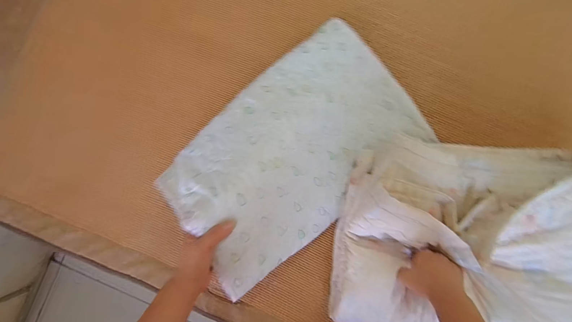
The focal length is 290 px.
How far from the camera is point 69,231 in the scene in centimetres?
58.6

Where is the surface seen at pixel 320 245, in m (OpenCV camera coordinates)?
(0.070, 0.171, 0.577)

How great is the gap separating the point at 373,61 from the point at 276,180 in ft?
1.02

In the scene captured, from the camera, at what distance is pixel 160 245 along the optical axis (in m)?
0.58

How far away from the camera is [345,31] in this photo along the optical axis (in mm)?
576

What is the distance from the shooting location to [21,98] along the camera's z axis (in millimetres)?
624

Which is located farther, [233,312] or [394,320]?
[233,312]

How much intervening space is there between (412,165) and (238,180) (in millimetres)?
284

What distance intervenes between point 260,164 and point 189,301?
221 mm

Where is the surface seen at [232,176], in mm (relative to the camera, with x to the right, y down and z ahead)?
(-83, 24, 444)

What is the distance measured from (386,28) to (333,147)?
30.5cm

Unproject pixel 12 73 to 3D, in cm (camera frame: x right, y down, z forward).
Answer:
(-59.0, -18.8, 61.7)

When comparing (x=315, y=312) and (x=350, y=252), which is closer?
(x=350, y=252)

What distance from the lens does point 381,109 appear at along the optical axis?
55.1 cm

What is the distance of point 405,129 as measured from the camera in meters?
0.55

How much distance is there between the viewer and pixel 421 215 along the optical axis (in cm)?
44.6

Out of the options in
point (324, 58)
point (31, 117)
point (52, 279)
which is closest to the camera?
point (324, 58)

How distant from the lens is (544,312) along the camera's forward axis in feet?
1.51

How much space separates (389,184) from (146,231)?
19.16 inches

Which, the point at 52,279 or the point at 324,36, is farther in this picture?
the point at 52,279

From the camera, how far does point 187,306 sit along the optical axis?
396mm

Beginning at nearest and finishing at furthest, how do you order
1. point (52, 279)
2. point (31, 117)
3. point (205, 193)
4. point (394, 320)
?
point (205, 193)
point (394, 320)
point (31, 117)
point (52, 279)

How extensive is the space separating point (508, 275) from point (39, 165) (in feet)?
3.12
